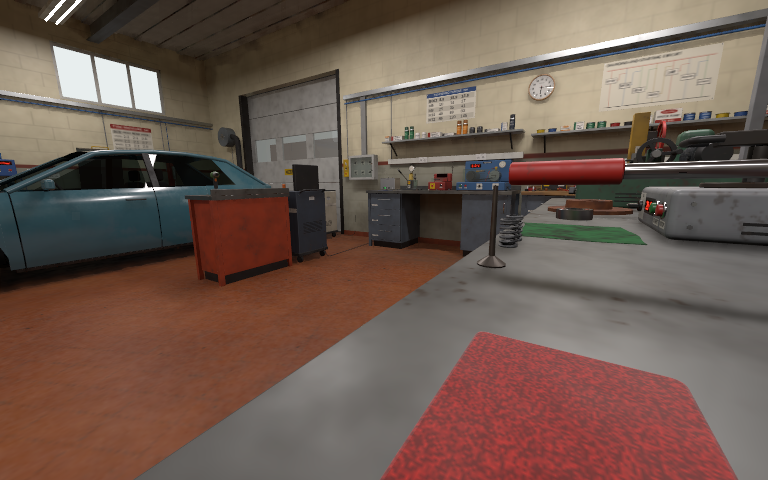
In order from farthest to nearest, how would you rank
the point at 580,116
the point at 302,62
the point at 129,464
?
the point at 302,62 > the point at 580,116 > the point at 129,464

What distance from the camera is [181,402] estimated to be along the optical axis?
1380 mm

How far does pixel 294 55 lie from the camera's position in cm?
585.0

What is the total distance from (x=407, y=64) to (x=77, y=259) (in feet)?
16.043

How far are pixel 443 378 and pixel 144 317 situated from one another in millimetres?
2848

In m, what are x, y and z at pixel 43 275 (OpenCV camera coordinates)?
(-3.810, 0.397, 3.355)

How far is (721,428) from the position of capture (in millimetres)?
128

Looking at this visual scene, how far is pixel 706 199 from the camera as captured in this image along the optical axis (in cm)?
50.0

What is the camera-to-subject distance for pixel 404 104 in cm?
479.9

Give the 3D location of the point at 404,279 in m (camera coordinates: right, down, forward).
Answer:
(0.213, 0.411, 3.117)

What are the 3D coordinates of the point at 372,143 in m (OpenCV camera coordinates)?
(-0.201, -1.684, 5.232)

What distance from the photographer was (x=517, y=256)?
0.427m

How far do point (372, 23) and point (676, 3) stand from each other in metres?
3.812

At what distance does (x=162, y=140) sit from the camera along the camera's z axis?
6.827 m

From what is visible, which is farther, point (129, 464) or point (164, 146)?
point (164, 146)

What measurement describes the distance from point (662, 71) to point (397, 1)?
141.98 inches

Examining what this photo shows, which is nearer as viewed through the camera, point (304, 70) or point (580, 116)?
point (580, 116)

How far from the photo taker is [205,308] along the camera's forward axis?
242.6 cm

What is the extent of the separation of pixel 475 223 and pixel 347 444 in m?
3.907

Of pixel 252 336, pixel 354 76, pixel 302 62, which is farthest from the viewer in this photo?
pixel 302 62

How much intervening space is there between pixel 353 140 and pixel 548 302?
18.172 feet

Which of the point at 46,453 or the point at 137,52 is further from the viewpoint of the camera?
the point at 137,52

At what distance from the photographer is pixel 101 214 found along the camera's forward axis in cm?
327.5
